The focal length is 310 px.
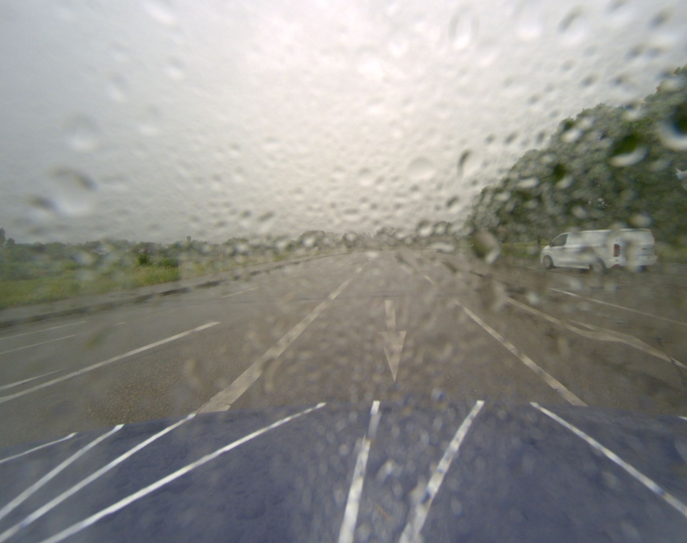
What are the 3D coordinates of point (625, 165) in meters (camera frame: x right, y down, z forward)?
(15.86, -5.90, 15.21)

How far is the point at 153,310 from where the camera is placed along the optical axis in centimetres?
1022

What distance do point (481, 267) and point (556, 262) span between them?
431 cm

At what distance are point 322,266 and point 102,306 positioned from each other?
15.0 m

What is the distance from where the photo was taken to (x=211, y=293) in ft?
42.9

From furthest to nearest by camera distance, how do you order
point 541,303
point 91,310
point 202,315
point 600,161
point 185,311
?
point 600,161 → point 91,310 → point 185,311 → point 202,315 → point 541,303

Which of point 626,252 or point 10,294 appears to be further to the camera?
point 10,294

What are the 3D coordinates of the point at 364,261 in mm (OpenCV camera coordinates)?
(1980, -878, 26914)

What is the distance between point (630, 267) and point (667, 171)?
799 centimetres

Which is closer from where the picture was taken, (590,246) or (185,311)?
(185,311)

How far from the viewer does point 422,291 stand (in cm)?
1008

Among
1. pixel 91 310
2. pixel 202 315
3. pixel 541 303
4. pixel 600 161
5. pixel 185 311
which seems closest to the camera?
pixel 541 303

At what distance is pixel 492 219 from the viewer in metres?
49.5

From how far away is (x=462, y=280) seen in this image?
12.2m

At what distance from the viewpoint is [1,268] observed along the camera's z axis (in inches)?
1334

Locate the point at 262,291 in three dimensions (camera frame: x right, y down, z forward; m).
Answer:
(-3.08, 0.73, 12.50)

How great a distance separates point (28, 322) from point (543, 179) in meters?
29.8

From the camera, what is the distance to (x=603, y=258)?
1143 centimetres

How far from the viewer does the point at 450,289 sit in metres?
10.2

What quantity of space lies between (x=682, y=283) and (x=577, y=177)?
1534 centimetres

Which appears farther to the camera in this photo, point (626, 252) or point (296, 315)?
point (626, 252)

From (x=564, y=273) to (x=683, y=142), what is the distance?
8356 millimetres

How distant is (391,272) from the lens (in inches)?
668
